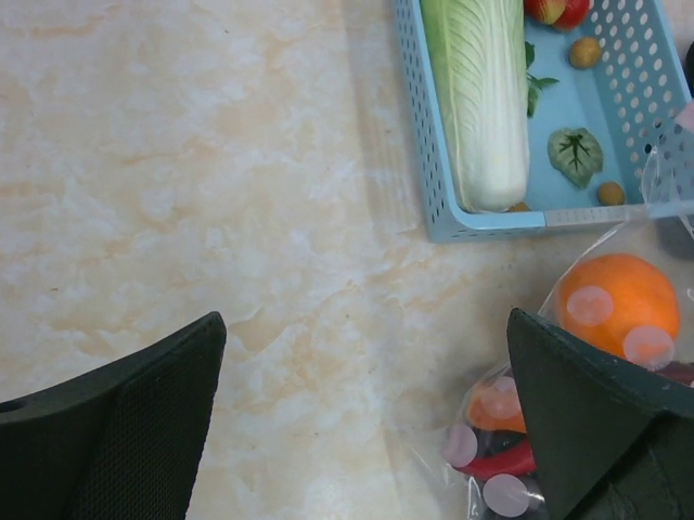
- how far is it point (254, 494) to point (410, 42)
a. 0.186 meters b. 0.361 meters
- b
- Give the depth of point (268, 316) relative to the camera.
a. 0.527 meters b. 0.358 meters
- b
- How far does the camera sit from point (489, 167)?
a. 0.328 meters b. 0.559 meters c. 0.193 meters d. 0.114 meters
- a
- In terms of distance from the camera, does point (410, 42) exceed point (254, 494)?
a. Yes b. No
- a
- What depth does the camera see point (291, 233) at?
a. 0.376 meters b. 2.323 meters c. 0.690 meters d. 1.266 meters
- a
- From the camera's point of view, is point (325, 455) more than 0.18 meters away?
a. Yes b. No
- a
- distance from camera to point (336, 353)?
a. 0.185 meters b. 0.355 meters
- b
